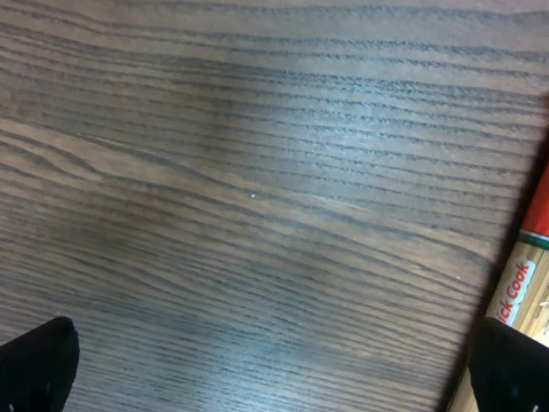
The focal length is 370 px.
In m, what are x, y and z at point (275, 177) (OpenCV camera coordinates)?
(0.000, -0.013, 0.176)

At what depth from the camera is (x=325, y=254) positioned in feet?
0.600

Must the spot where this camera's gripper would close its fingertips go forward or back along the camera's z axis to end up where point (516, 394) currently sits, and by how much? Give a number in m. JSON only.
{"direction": "back", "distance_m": 0.017}

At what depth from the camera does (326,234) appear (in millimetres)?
182

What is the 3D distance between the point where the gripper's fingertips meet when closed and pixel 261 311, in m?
0.092

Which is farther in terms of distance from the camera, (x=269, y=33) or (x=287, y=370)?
(x=287, y=370)

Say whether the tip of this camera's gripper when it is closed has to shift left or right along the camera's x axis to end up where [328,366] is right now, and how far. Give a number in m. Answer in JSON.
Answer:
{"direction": "right", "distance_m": 0.030}

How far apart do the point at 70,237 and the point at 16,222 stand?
26 mm

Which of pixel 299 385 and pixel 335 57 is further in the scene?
pixel 299 385

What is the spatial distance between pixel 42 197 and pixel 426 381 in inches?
8.39

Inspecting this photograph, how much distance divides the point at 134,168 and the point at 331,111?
96 millimetres

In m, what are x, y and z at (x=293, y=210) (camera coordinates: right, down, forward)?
(0.009, 0.002, 0.179)

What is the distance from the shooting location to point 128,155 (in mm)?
171

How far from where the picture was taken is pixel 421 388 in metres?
0.196

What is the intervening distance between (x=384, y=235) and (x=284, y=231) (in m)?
0.050

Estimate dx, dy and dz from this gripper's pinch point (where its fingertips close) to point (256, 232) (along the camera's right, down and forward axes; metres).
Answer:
(-0.006, -0.021, 0.084)

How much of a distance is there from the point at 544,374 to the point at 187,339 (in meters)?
0.154

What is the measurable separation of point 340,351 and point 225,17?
0.559 feet

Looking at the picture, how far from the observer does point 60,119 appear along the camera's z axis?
16.7cm

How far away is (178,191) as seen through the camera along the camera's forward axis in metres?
0.175

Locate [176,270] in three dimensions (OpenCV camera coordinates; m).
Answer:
(-0.048, 0.031, 0.180)

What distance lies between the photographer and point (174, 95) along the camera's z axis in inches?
6.64

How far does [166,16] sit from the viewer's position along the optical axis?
0.538ft

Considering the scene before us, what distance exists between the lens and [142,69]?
16.6cm
